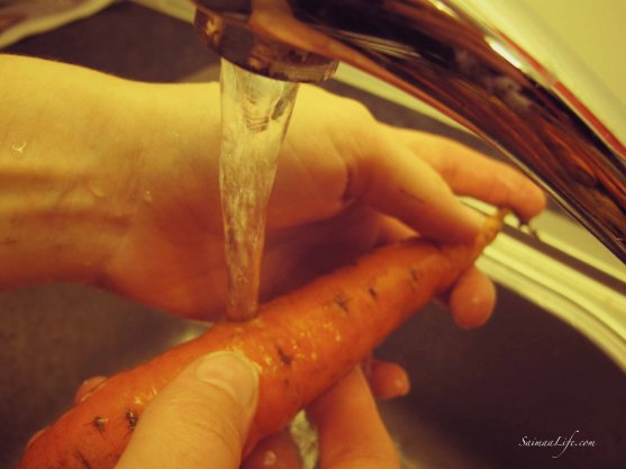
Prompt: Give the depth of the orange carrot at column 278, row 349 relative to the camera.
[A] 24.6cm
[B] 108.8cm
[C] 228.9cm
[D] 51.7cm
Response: [A] 24.6cm

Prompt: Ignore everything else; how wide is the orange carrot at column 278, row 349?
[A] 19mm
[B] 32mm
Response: [B] 32mm

